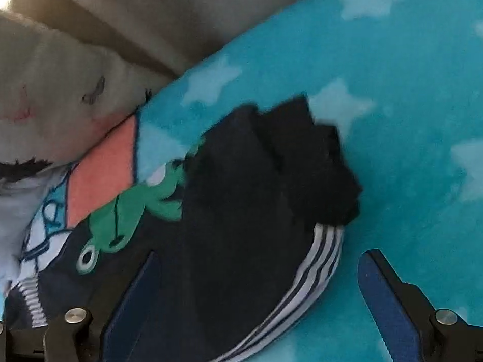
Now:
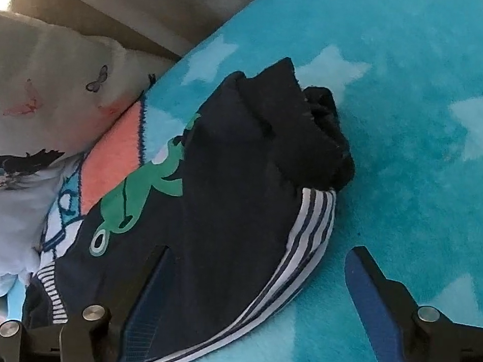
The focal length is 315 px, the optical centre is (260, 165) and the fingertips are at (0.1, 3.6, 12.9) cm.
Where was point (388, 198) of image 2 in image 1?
[389, 234]
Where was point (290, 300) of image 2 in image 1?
[290, 329]
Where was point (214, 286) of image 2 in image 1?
[213, 313]
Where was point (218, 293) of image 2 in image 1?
[218, 318]
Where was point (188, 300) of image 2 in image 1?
[184, 325]
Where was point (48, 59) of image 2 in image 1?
[46, 66]
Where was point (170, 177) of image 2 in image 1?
[166, 200]
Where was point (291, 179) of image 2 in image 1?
[301, 214]
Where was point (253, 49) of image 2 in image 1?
[259, 75]
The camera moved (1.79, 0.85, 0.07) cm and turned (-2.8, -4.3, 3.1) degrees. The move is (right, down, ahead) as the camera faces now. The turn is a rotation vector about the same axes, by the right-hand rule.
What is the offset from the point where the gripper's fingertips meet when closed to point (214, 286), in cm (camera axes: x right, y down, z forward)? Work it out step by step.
Same point in image 1: (213, 313)
Lens distortion: large, but it mostly cancels out here
With the camera's turn undone = (213, 313) rotated by (2.8, 4.3, -3.1) degrees = (245, 295)
Parallax in x = 245 - 214 = 31 px
Pixels from centre = 245 - 260 = -15 px
Depth = (focal length * move right - pixels from centre * move ahead) / parallax = (315 * 1.79 - (-15) * 0.07) / 31 = (563.85 - (-1.05)) / 31 = 564.9 / 31 = 18.2 cm
Right of the camera ≈ -2.8 cm
Down from the camera ≈ 7.4 cm
From the fingertips = (right, down, depth) - fingertips = (-2.8, 7.4, 18.2) - (0.1, 3.6, 12.9) = (-2.9, 3.8, 5.3) cm
Between the fingers? no
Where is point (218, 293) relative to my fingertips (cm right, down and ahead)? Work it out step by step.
Same point in image 1: (218, 318)
Lens distortion: large, but it mostly cancels out here
With the camera's turn undone = (218, 318) rotated by (2.8, 4.3, -3.1) degrees = (250, 300)
Parallax in x = 250 - 218 = 32 px
Pixels from centre = 250 - 260 = -10 px
Depth = (focal length * move right - pixels from centre * move ahead) / parallax = (315 * 1.79 - (-10) * 0.07) / 32 = (563.85 - (-0.7)) / 32 = 564.55 / 32 = 17.6 cm
Right of the camera ≈ -2.5 cm
Down from the camera ≈ 7.6 cm
From the fingertips = (right, down, depth) - fingertips = (-2.5, 7.6, 17.6) - (0.1, 3.6, 12.9) = (-2.6, 4.0, 4.7) cm
Between the fingers? no
